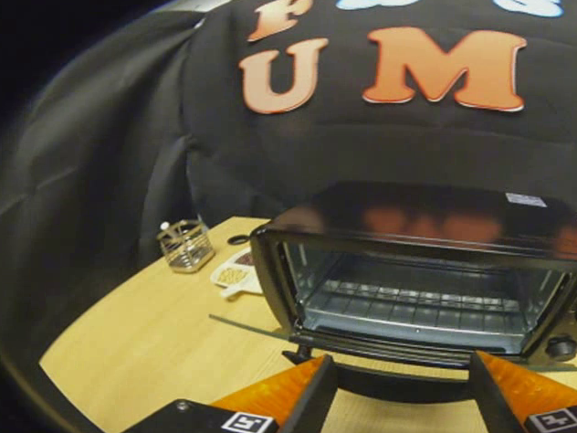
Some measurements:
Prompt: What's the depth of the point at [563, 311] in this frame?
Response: about 6.8 inches

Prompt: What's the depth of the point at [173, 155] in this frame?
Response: about 44.7 inches

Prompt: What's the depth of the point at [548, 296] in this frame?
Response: about 8.0 inches

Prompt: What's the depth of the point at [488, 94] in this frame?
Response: about 20.3 inches

